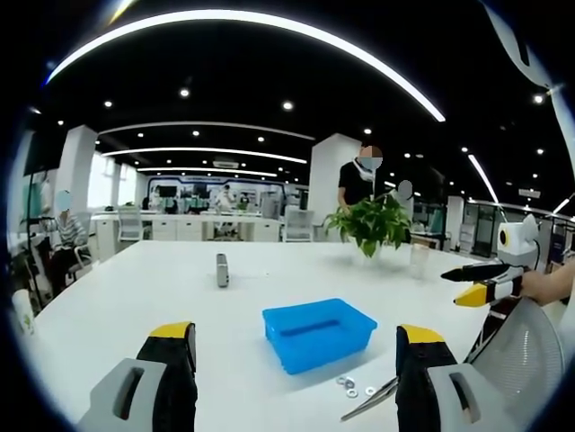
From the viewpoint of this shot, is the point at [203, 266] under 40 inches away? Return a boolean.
true

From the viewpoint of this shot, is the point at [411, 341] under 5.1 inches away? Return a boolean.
true

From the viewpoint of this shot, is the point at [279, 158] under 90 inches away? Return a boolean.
false

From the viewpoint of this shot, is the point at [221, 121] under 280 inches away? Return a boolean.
true

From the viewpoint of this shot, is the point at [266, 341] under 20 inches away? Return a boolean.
true

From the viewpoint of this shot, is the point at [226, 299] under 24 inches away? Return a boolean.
true

